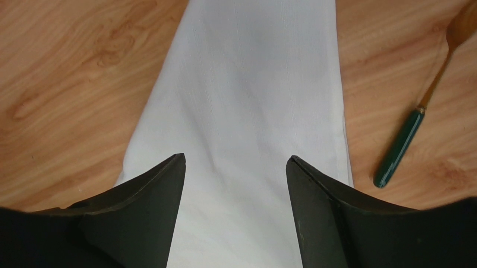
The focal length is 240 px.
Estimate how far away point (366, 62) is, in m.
0.20
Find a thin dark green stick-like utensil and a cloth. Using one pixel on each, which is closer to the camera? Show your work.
Thin dark green stick-like utensil: pixel (463, 26), depth: about 18.4 cm
Cloth: pixel (244, 108), depth: about 22.9 cm
Depths: 18.4 < 22.9
Closer: thin dark green stick-like utensil
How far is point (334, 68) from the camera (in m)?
0.21
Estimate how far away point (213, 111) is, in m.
0.23
